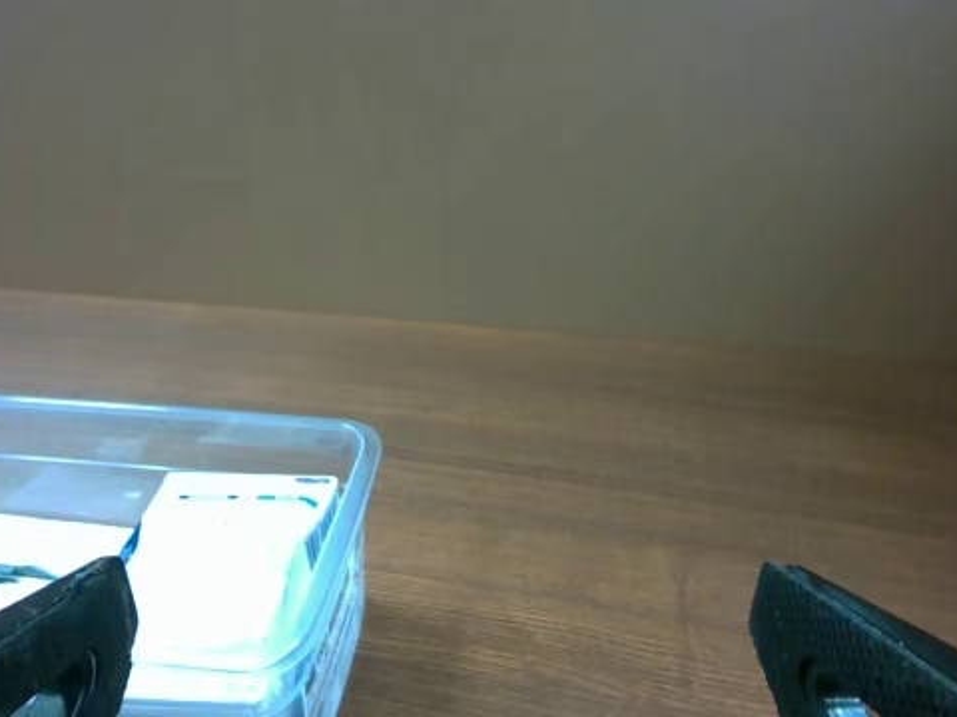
Relative to the gripper, the white box near (228, 556) is on the left.
The forward distance from the fingertips along the approach axis to the white box near (228, 556) is 12.0 cm.
